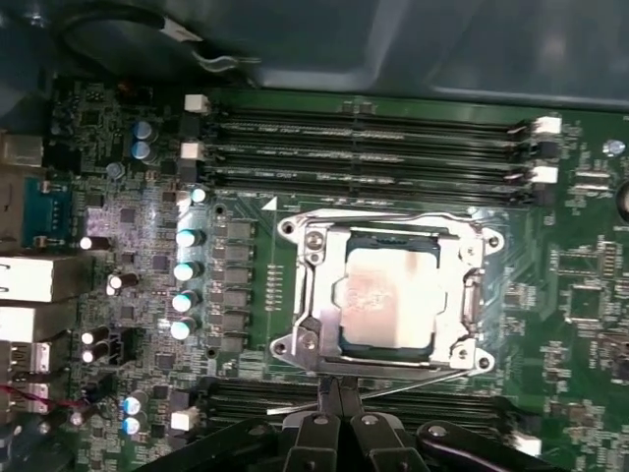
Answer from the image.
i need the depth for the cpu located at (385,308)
0.173 m.
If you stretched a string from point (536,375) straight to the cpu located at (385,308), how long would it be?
0.080 m.
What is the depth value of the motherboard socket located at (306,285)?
0.178 m.
